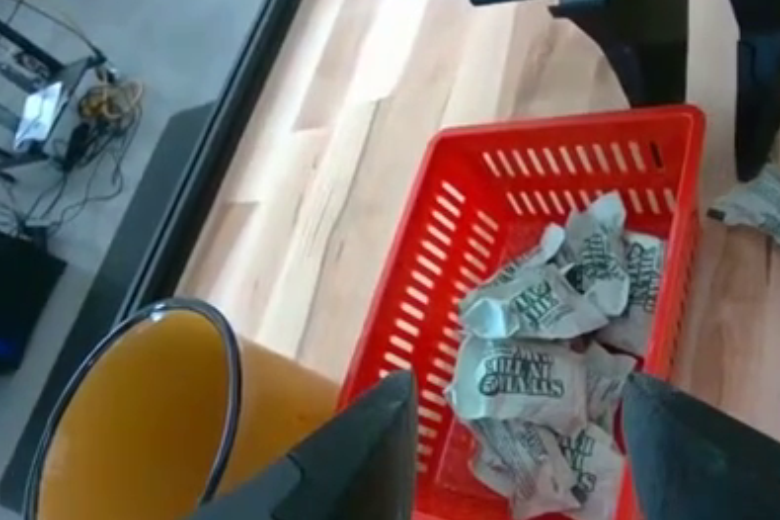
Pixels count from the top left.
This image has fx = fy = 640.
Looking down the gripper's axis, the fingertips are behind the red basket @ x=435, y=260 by 0.16 m.
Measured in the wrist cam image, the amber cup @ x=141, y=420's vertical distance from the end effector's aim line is 0.09 m down.
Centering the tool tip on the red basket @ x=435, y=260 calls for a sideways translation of 0.02 m to the left.
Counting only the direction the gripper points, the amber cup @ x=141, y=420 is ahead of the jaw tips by 0.14 m.
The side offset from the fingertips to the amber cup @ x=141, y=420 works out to 0.15 m to the left.
